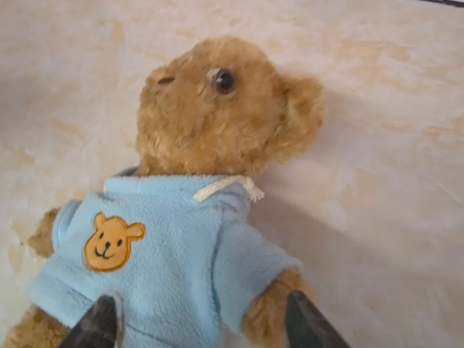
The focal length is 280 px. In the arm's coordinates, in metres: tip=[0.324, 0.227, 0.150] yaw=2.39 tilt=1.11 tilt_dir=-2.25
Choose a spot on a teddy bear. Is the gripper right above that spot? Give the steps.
Teddy bear: pixel (158, 240)
Going straight down, the gripper lands at: (225, 340)
Error right in the image: about -0.028 m
Error up in the image: about 0.039 m
Image right, in the arm's axes = (cos(yaw), sin(yaw)) = (cos(2.39), sin(2.39)) = (-0.731, 0.683)
Image up, in the arm's axes = (-sin(yaw), cos(yaw)) = (-0.683, -0.731)
Move = error right * image right + error up * image up = -0.028 * (-0.731, 0.683) + 0.039 * (-0.683, -0.731) = (-0.006, -0.048) m
Goal = tip + move = (0.324, 0.227) + (-0.006, -0.048) = (0.318, 0.179) m
Distance to move = sqrt((-0.006)^2 + (-0.048)^2) = 0.048 m
Lined up (within 0.02 m)? 0.048 >= 0.02, so no
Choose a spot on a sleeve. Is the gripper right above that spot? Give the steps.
Sleeve: pixel (69, 208)
Going straight down, the gripper lands at: (225, 340)
Error right in the image: about -0.096 m
Error up in the image: about 0.068 m
Image right, in the arm's axes = (cos(yaw), sin(yaw)) = (cos(2.39), sin(2.39)) = (-0.731, 0.683)
Image up, in the arm's axes = (-sin(yaw), cos(yaw)) = (-0.683, -0.731)
Move = error right * image right + error up * image up = -0.096 * (-0.731, 0.683) + 0.068 * (-0.683, -0.731) = (0.024, -0.115) m
Goal = tip + move = (0.324, 0.227) + (0.024, -0.115) = (0.348, 0.112) m
Distance to move = sqrt(0.024^2 + (-0.115)^2) = 0.117 m
Lined up (within 0.02 m)? 0.117 >= 0.02, so no
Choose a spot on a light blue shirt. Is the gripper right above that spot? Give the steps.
Light blue shirt: pixel (201, 265)
Going straight down, the gripper lands at: (225, 340)
Error right in the image: about -0.005 m
Error up in the image: about 0.026 m
Image right, in the arm's axes = (cos(yaw), sin(yaw)) = (cos(2.39), sin(2.39)) = (-0.731, 0.683)
Image up, in the arm's axes = (-sin(yaw), cos(yaw)) = (-0.683, -0.731)
Move = error right * image right + error up * image up = -0.005 * (-0.731, 0.683) + 0.026 * (-0.683, -0.731) = (-0.014, -0.022) m
Goal = tip + move = (0.324, 0.227) + (-0.014, -0.022) = (0.310, 0.205) m
Distance to move = sqrt((-0.014)^2 + (-0.022)^2) = 0.026 m
Lined up (within 0.02 m)? 0.026 >= 0.02, so no
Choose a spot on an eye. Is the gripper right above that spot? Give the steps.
Eye: pixel (223, 80)
Going straight down, the gripper lands at: (225, 340)
Error right in the image: about 0.015 m
Error up in the image: about 0.121 m
Image right, in the arm's axes = (cos(yaw), sin(yaw)) = (cos(2.39), sin(2.39)) = (-0.731, 0.683)
Image up, in the arm's axes = (-sin(yaw), cos(yaw)) = (-0.683, -0.731)
Move = error right * image right + error up * image up = 0.015 * (-0.731, 0.683) + 0.121 * (-0.683, -0.731) = (-0.094, -0.078) m
Goal = tip + move = (0.324, 0.227) + (-0.094, -0.078) = (0.230, 0.149) m
Distance to move = sqrt((-0.094)^2 + (-0.078)^2) = 0.122 m
Lined up (within 0.02 m)? 0.122 >= 0.02, so no
